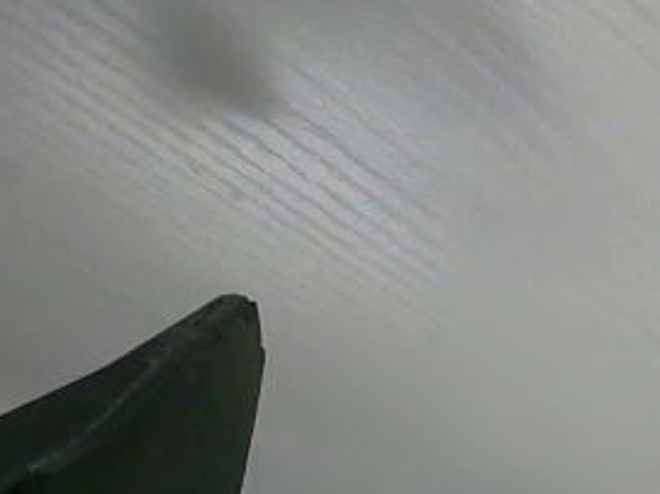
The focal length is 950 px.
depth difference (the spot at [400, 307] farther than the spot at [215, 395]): 0.08 meters
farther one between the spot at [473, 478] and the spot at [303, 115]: the spot at [473, 478]
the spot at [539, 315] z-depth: 0.21 meters
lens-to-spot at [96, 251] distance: 0.20 meters
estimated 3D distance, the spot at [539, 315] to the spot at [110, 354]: 0.09 meters
